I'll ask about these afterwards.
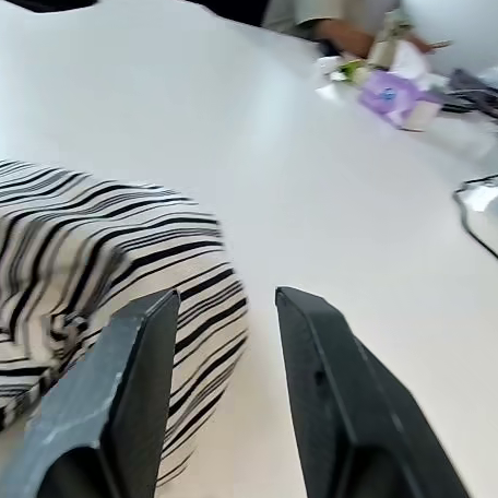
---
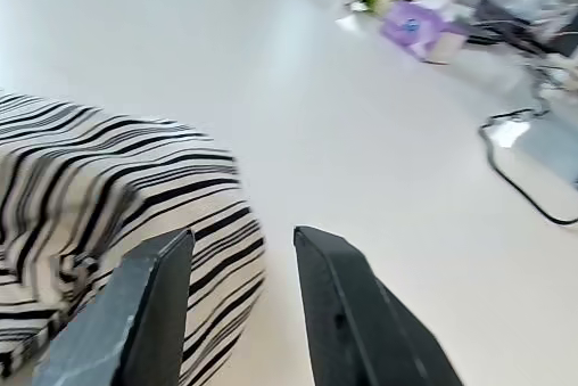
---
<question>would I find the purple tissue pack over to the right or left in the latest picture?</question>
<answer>Right</answer>
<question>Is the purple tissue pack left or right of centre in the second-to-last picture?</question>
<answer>Right</answer>
